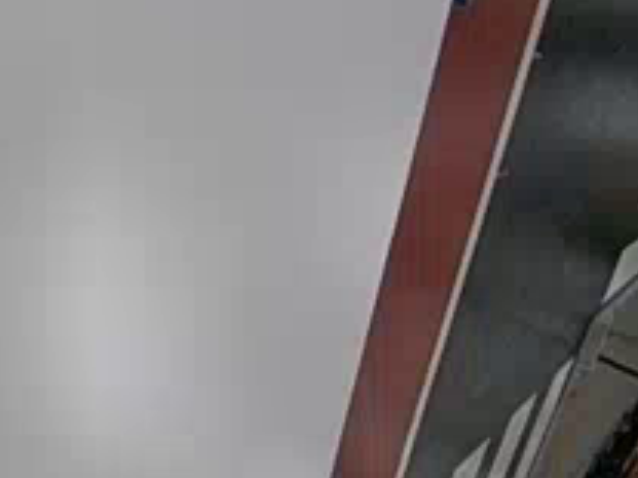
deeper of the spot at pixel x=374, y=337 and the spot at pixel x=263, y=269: the spot at pixel x=374, y=337
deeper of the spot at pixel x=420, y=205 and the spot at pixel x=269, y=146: the spot at pixel x=420, y=205
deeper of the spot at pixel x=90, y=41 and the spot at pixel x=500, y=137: the spot at pixel x=500, y=137
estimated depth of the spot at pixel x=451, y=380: 3.69 meters
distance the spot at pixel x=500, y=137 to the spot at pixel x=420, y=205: 0.63 meters
